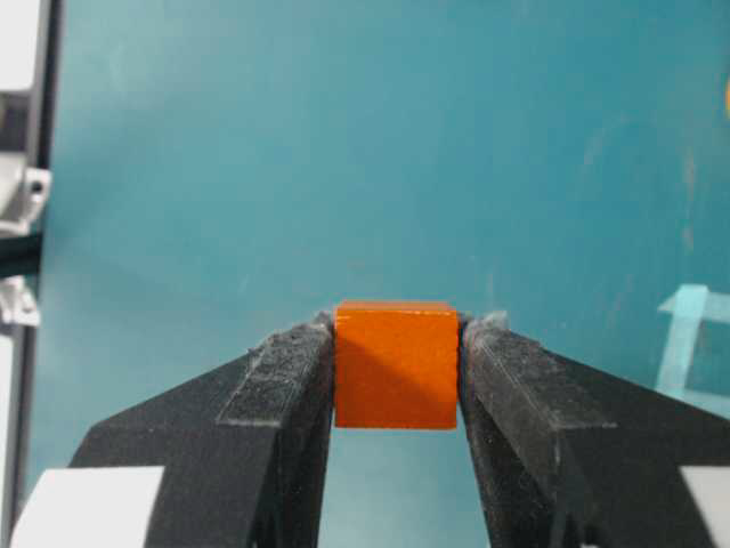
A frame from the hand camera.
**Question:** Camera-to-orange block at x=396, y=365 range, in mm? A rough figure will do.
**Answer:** 135 millimeters

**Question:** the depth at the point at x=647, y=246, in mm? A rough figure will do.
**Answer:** 325 millimeters

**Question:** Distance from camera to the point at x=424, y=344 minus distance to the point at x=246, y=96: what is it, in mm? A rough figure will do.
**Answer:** -191 millimeters

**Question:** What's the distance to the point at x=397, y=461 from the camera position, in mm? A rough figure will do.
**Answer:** 359 millimeters

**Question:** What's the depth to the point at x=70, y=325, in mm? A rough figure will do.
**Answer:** 354 millimeters

